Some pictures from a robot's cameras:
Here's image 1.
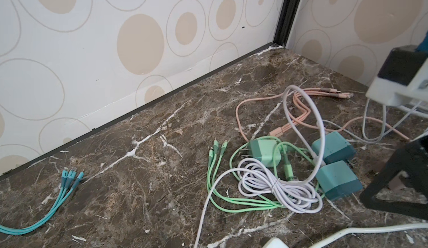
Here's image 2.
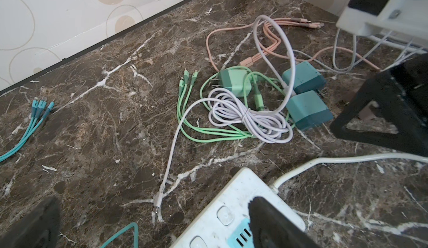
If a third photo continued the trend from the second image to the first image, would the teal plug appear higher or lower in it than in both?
lower
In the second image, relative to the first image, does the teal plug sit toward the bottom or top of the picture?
top
